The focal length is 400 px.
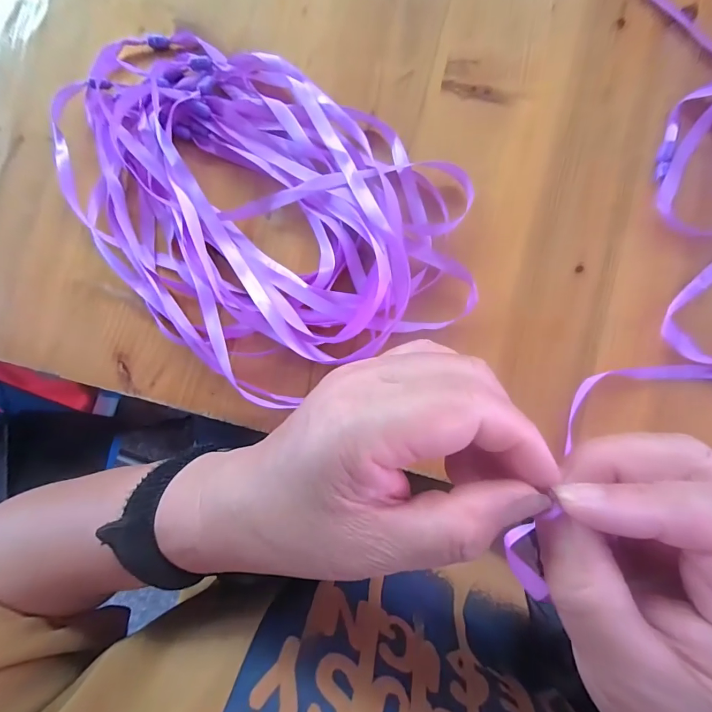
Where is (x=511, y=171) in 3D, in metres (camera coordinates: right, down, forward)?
(0.104, -0.123, 0.268)

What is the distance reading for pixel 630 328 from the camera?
248 millimetres

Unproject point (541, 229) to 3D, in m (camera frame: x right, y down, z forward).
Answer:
(0.121, -0.082, 0.262)

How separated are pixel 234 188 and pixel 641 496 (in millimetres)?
296

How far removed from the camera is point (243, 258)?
277mm

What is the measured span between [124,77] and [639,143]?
0.381 metres

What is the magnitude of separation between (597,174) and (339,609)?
299 mm

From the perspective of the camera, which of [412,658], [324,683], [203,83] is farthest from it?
[203,83]

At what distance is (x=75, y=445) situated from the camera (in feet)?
2.131

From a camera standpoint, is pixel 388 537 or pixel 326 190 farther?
pixel 326 190

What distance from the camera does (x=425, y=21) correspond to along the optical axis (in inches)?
11.25

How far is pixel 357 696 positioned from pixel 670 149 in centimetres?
34.1

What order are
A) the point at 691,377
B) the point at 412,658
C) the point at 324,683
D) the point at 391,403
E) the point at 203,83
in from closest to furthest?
the point at 391,403 < the point at 324,683 < the point at 412,658 < the point at 691,377 < the point at 203,83

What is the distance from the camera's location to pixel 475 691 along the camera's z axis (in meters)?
0.187

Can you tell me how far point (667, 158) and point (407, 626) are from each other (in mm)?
311

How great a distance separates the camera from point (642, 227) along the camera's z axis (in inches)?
9.96

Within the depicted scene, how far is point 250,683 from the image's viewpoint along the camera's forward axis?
0.159m

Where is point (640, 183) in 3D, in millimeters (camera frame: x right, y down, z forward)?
(181, -110, 255)

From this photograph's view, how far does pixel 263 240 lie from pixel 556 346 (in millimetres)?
212

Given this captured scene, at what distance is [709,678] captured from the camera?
11.3 centimetres

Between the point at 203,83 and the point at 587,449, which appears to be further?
the point at 203,83

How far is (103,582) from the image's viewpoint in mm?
233

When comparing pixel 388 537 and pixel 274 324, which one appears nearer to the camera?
pixel 388 537
